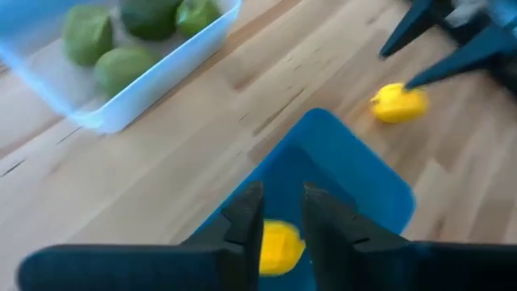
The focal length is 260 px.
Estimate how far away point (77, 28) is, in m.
0.22
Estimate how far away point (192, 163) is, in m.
0.25
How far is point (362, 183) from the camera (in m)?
0.26
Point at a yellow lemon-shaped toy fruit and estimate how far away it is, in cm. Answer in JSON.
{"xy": [283, 243], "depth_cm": 20.4}
